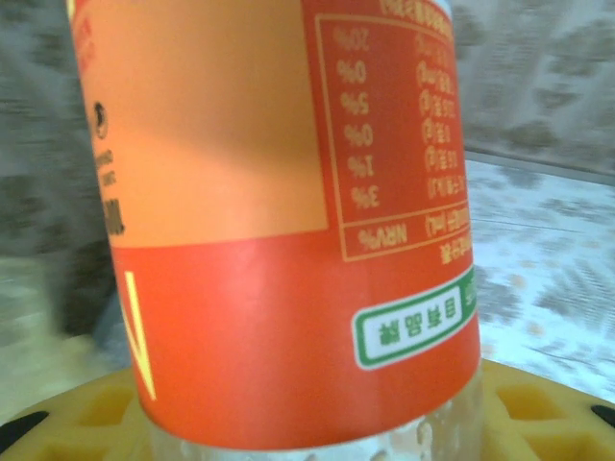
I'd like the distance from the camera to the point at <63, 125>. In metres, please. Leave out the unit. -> 0.398
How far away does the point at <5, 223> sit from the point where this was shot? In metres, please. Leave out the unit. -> 0.362
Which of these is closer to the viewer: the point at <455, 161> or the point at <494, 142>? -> point at <455, 161>
